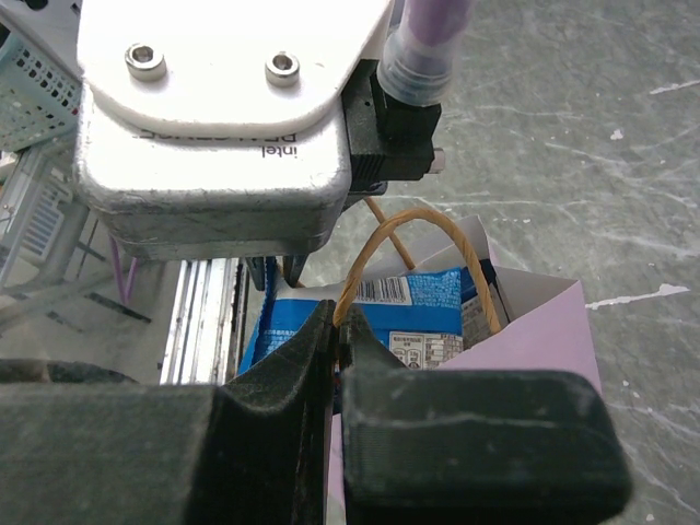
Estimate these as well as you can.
> Range to pixel x=602, y=118?
Options: 463mm | 1589mm | 857mm
463mm
> What is the depth value of pixel x=353, y=32?
Options: 74mm | 205mm | 45mm | 123mm
74mm
> Straight-line distance, pixel x=265, y=434 to pixel x=189, y=140?
Options: 72mm | 120mm | 44mm
44mm
> depth of pixel x=340, y=24
Options: 74mm | 137mm | 256mm
74mm
> How much larger is the depth of pixel x=506, y=114 than that of pixel x=189, y=140?
Options: 1408mm | 791mm | 445mm | 250mm
445mm
